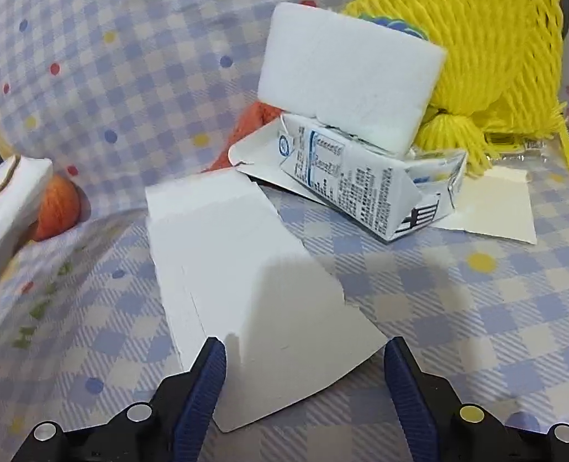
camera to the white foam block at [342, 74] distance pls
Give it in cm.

18 cm

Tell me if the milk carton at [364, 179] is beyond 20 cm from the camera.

no

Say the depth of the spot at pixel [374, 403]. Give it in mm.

103 mm

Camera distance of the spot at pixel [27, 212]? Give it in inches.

6 in

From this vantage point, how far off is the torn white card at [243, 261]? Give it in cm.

17 cm

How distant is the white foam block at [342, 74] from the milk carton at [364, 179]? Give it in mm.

66 mm

